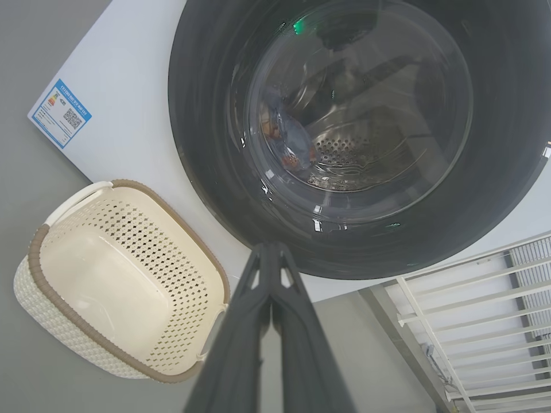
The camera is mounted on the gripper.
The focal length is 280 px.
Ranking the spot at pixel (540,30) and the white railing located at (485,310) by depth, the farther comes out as the white railing located at (485,310).
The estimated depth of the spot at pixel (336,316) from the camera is 111.9 cm.
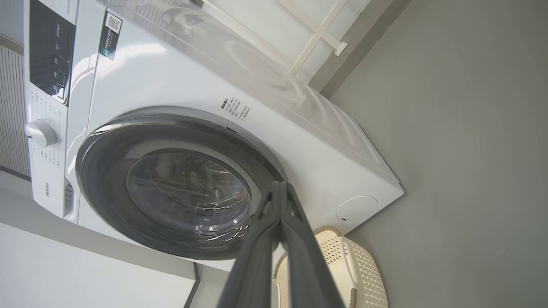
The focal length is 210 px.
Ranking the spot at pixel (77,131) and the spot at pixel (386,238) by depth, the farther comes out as the spot at pixel (386,238).
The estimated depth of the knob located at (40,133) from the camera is 37.9 cm.
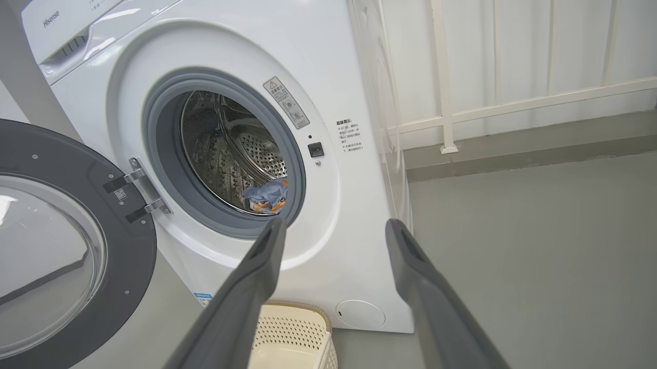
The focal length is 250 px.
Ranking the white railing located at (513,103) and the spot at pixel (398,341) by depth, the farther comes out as the white railing located at (513,103).
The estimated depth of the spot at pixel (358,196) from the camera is 38.4 cm.
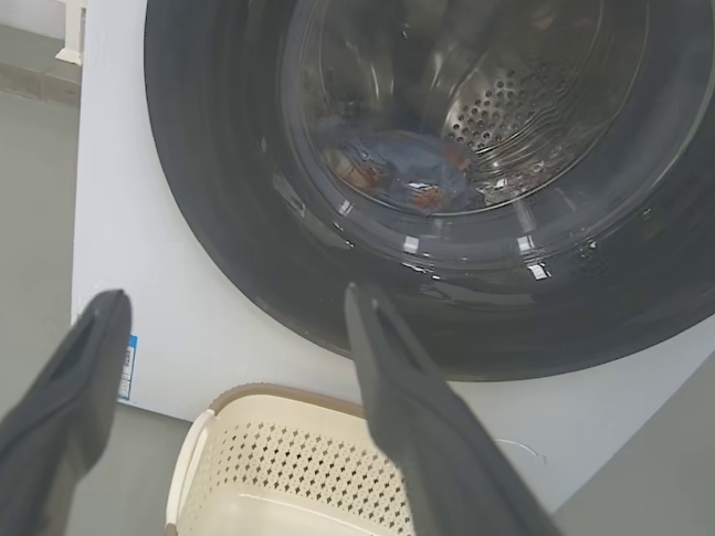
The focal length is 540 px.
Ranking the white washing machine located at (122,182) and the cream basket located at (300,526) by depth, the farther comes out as the cream basket.
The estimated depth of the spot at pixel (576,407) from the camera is 56.6 cm.
